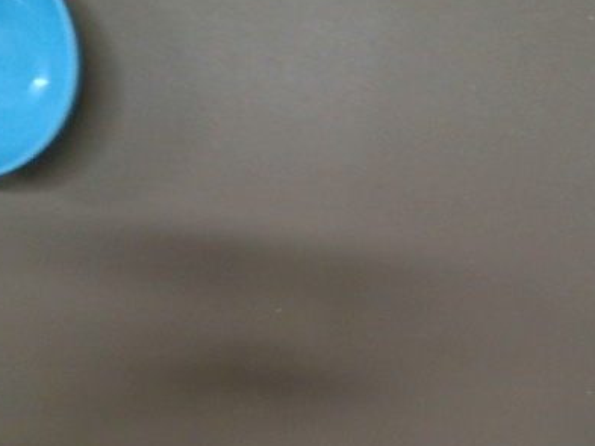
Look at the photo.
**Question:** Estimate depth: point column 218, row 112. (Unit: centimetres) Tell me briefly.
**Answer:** Point column 218, row 112 sits 37.9 centimetres from the camera.

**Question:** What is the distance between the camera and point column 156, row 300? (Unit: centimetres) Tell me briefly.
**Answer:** Seen from the camera, point column 156, row 300 lies at a depth of 39.3 centimetres.

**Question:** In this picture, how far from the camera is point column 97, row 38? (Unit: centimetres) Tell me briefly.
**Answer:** In camera coordinates, point column 97, row 38 has a depth of 37.0 centimetres.

